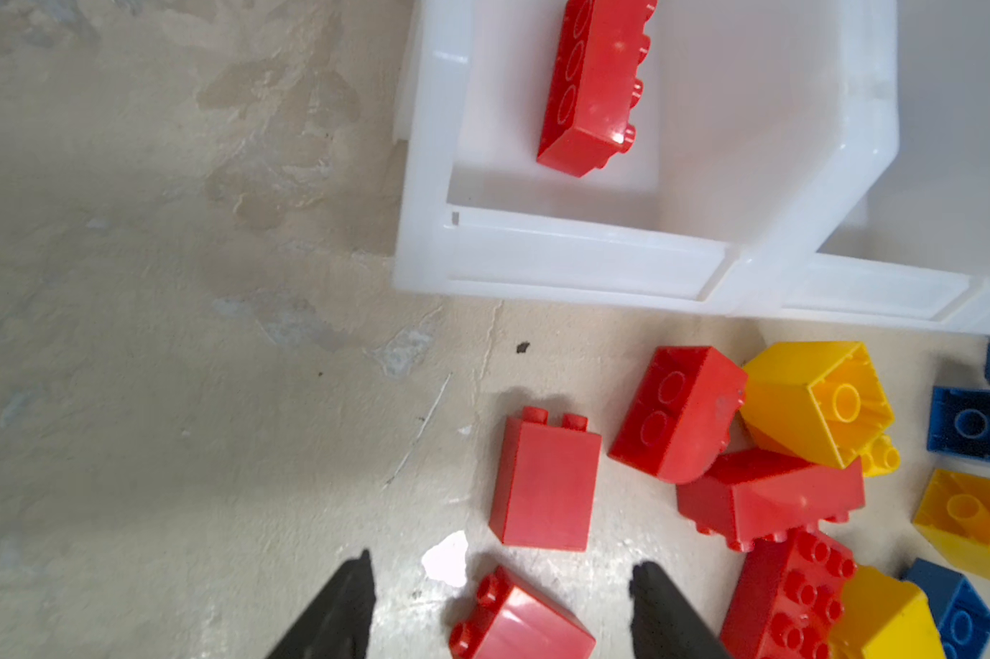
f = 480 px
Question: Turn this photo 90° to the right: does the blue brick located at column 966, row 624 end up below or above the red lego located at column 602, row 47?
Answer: Below

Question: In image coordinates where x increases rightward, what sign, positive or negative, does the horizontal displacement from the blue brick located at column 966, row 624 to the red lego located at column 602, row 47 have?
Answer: Negative

